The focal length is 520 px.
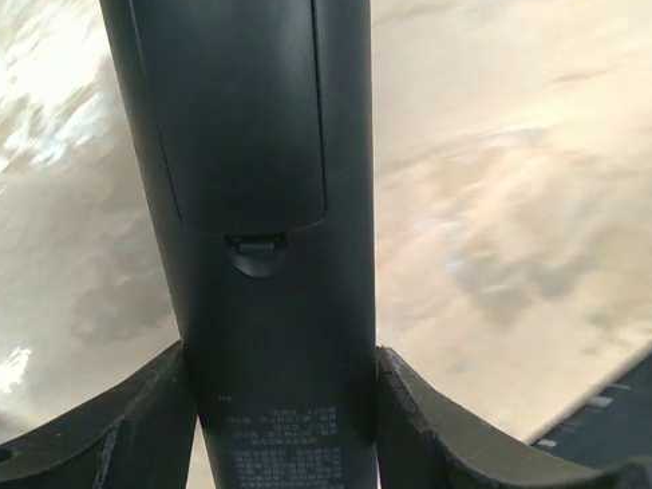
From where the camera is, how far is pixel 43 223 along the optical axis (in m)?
0.179

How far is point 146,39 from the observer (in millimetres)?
90

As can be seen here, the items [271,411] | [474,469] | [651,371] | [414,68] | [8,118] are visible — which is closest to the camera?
[474,469]

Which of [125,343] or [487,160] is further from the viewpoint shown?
[487,160]

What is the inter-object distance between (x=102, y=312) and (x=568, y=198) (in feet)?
0.741

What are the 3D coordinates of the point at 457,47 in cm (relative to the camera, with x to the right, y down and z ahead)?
(5.6, -8.4, 22.8)

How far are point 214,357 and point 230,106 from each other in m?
0.059

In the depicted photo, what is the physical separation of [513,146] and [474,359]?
0.107 m

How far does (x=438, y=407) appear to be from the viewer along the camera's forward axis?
9.6cm

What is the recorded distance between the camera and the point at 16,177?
0.570 feet

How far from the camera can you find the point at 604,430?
1.010 ft

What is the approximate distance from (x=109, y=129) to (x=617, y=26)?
240mm

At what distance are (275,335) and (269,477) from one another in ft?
0.152

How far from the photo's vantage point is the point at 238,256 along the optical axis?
0.111 metres

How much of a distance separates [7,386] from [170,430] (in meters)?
0.110

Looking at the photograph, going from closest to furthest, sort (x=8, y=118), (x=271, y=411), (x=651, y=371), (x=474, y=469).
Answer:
(x=474, y=469), (x=271, y=411), (x=8, y=118), (x=651, y=371)

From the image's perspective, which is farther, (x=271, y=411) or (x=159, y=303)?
(x=159, y=303)

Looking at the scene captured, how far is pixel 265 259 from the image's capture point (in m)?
0.112

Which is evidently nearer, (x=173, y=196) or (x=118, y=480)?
(x=118, y=480)

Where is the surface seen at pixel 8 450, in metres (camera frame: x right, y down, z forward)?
(-0.046, 0.030, 0.073)

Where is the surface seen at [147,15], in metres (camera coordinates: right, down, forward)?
(-0.030, -0.038, 0.088)

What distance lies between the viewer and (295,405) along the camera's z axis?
12.9 cm

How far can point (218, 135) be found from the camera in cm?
9.8
